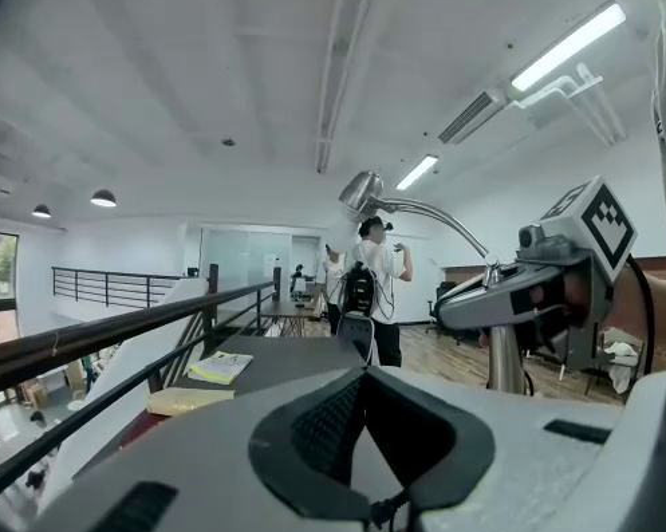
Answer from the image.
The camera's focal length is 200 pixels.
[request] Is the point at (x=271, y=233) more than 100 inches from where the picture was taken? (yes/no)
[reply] yes
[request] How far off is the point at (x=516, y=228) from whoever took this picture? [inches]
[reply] 95
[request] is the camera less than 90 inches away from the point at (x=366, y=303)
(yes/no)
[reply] yes
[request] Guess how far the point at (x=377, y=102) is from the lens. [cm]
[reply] 226
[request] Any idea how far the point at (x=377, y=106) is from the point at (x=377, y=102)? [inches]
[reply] 3
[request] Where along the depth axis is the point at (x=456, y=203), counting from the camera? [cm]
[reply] 390
